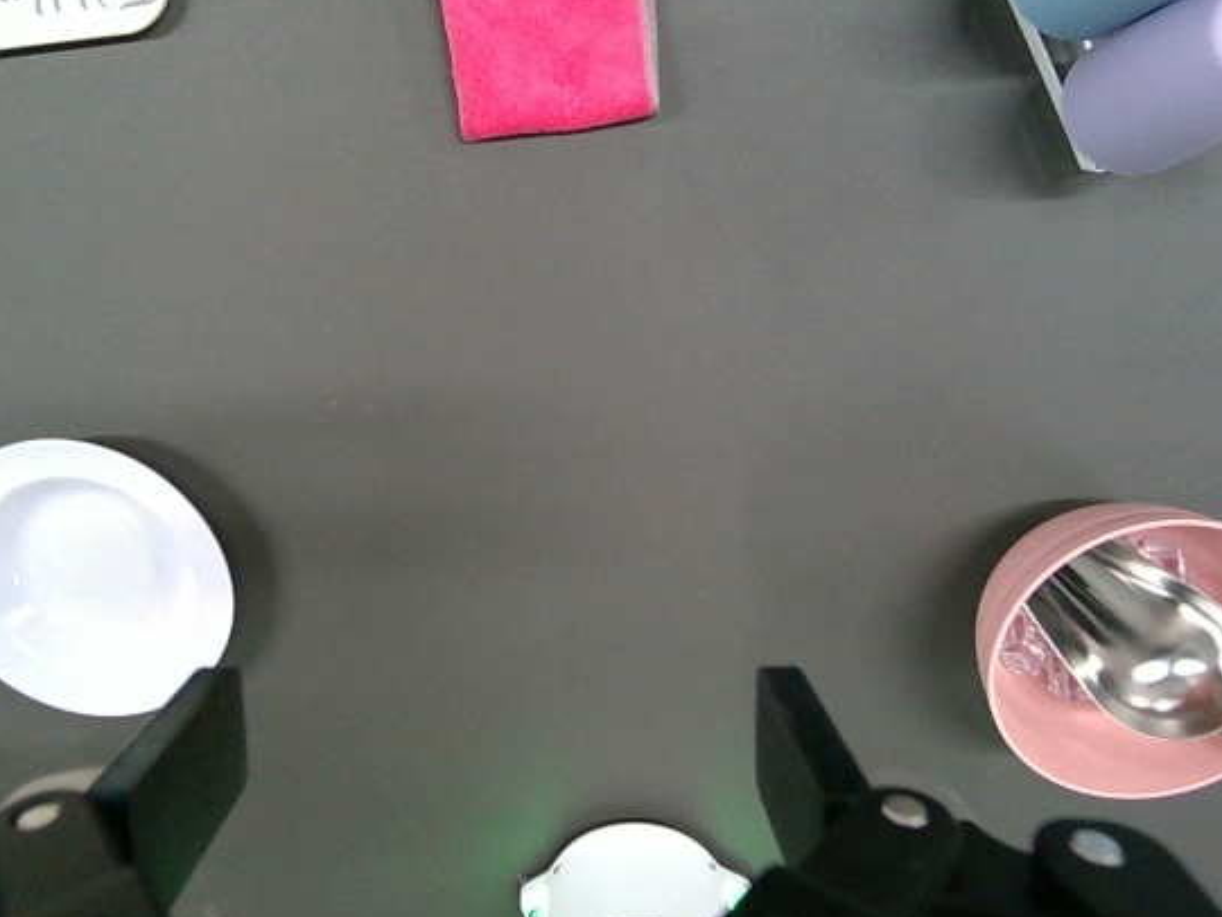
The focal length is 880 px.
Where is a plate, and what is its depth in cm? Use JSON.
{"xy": [80, 577], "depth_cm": 63.7}
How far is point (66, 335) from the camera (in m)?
0.60
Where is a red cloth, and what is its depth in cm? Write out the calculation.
Location: (547, 1)
Opposite edges: (447, 32), (653, 6)
Span in pixels = √((653 − 447)² + (32 − 6)²) = 208 px
Real span ≈ 12.2 cm
Distance = focal length × real span / span in pixels = 880 × 12.2 / 208 = 51.6 cm
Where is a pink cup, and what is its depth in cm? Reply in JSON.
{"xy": [1069, 741], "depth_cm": 57.6}
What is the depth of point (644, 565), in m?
0.62
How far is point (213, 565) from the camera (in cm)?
60.9
